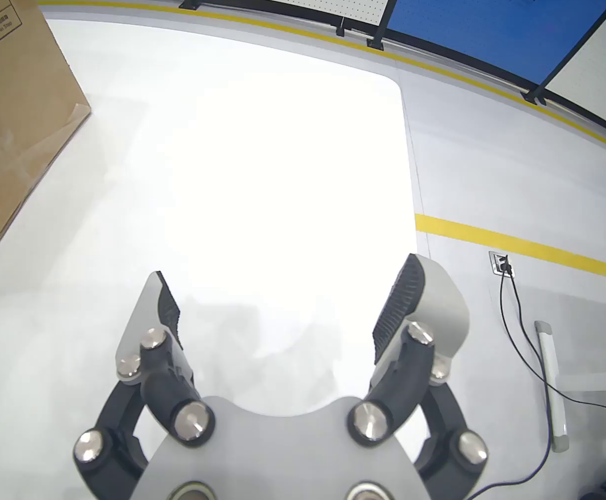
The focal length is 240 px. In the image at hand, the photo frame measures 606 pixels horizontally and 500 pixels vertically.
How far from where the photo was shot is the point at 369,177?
0.280m

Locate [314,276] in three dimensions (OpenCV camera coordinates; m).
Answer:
(0.008, 0.026, 0.213)

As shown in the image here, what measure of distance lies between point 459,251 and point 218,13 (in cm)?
234.2

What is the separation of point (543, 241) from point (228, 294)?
5.675 ft

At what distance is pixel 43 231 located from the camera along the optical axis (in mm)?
184

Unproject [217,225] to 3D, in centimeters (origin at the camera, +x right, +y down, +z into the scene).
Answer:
(-8.0, -2.0, 21.6)

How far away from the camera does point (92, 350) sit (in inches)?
6.19

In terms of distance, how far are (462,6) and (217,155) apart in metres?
2.394

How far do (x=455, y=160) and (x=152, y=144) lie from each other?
1610 millimetres

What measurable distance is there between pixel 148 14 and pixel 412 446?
2593 millimetres

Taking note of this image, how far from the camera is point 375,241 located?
24.4 centimetres

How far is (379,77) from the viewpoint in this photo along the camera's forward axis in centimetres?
38.7

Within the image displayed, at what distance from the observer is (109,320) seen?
0.550 feet

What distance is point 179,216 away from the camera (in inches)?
8.40

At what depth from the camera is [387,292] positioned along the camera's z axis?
22.2 cm

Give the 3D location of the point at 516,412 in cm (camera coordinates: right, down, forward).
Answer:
(74.1, 56.3, 80.3)

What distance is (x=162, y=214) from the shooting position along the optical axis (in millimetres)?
211

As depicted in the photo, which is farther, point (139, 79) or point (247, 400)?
point (139, 79)

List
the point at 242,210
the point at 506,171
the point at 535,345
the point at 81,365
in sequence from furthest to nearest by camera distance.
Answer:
the point at 506,171
the point at 535,345
the point at 242,210
the point at 81,365

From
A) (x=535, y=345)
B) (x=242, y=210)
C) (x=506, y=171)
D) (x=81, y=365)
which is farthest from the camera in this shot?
(x=506, y=171)

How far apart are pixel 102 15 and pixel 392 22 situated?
2113 millimetres

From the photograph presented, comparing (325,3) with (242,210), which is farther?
(325,3)

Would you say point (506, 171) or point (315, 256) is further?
point (506, 171)
